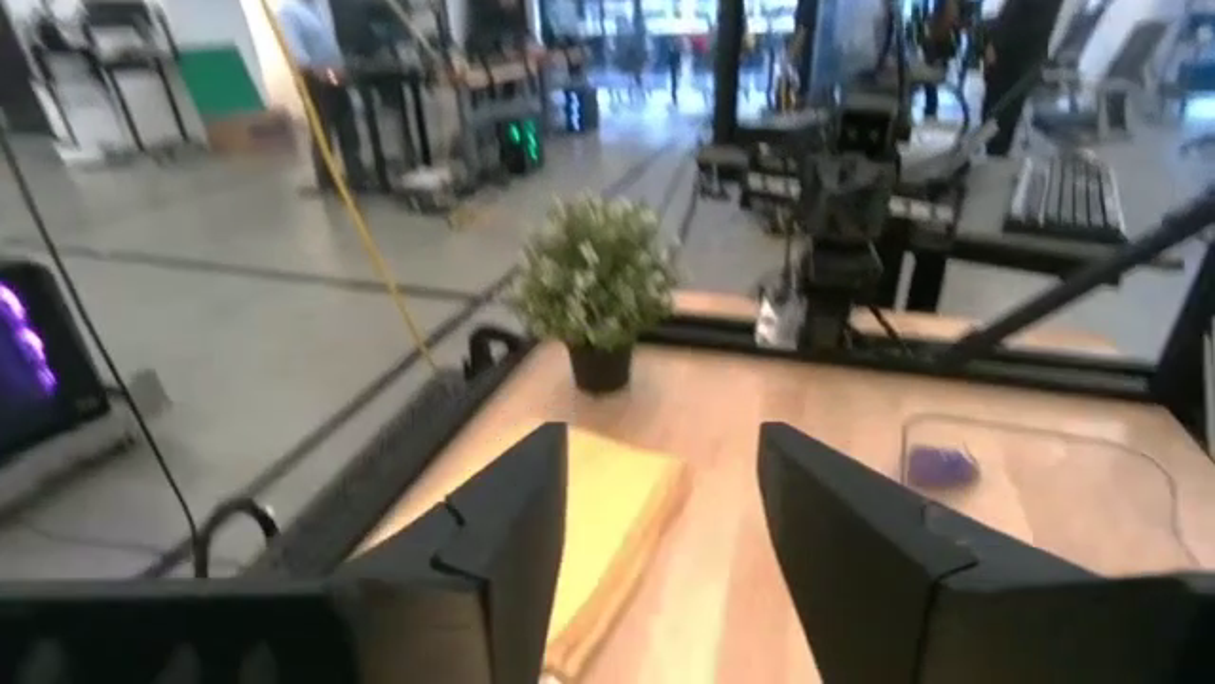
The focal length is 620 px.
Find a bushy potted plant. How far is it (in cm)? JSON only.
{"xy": [597, 278], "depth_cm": 59.1}
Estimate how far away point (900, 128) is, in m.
0.517
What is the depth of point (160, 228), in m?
3.914
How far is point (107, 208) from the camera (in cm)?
430.5
